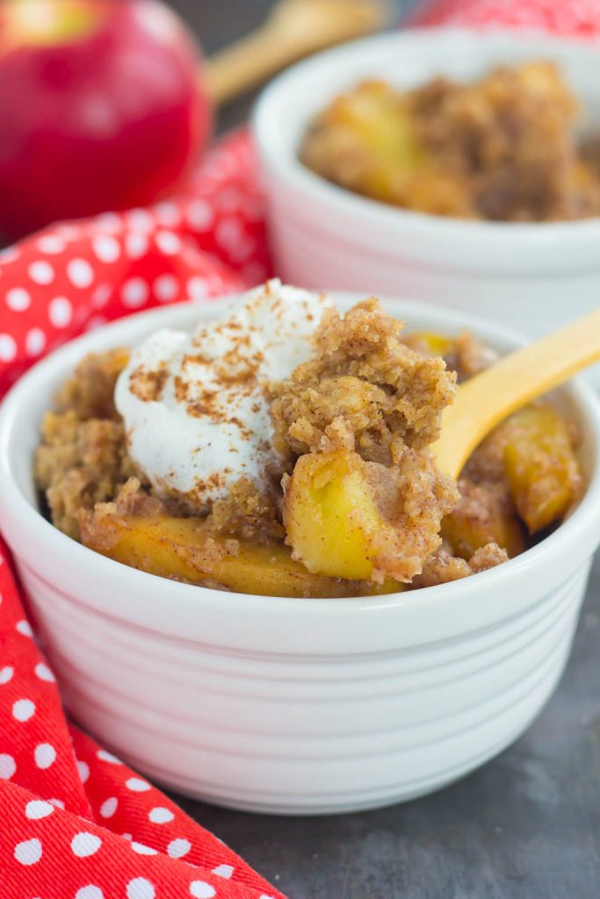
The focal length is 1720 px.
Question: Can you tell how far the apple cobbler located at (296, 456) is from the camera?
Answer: about 27.7 centimeters

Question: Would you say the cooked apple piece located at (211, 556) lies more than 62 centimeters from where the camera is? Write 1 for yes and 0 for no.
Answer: 0

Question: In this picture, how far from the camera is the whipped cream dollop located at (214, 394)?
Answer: about 28.7 centimeters

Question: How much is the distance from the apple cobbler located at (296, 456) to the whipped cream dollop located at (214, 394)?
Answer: about 2.0 centimeters

